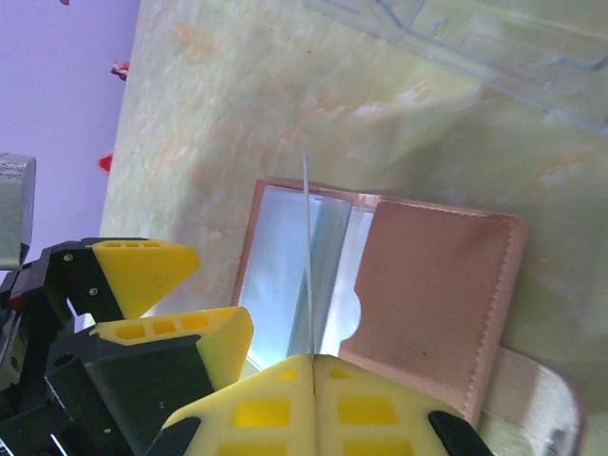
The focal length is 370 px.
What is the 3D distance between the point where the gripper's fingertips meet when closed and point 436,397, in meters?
0.06

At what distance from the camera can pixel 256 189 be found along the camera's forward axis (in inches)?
9.47

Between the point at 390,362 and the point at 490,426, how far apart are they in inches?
1.48

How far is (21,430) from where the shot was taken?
0.13m

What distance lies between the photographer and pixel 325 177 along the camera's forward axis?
0.20m

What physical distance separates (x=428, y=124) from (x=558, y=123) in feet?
0.16

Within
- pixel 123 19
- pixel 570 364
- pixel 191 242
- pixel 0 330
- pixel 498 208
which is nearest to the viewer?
pixel 570 364

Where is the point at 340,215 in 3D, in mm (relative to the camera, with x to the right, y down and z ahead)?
(16, -6, 177)

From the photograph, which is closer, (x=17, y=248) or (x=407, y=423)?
(x=407, y=423)

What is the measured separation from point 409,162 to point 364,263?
0.154ft

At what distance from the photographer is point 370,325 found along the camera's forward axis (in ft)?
0.49

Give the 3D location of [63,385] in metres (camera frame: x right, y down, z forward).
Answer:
(-0.078, 0.050, 0.117)

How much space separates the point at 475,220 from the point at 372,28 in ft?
0.38

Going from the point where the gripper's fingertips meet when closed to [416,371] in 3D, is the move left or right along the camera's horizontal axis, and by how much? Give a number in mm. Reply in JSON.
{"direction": "right", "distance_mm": 38}

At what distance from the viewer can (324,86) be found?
20.8cm

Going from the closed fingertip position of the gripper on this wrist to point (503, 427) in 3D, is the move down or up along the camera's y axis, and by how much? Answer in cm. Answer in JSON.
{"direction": "down", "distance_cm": 2.6}

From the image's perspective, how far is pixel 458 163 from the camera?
0.459 ft

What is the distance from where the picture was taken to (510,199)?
0.405ft

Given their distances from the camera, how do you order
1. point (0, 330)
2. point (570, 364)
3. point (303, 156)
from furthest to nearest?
point (303, 156) → point (0, 330) → point (570, 364)

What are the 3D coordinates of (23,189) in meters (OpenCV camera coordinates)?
(-0.104, -0.014, 0.134)

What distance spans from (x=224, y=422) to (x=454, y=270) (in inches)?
3.86

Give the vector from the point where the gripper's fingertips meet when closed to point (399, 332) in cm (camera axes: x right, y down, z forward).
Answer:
(3.4, 0.3, 4.8)

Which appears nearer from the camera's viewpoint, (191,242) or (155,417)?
(155,417)

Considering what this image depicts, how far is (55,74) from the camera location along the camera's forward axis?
61.2cm

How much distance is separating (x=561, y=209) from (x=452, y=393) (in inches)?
2.74

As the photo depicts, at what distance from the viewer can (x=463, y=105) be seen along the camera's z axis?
142 mm

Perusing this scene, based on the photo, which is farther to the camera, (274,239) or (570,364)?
(274,239)
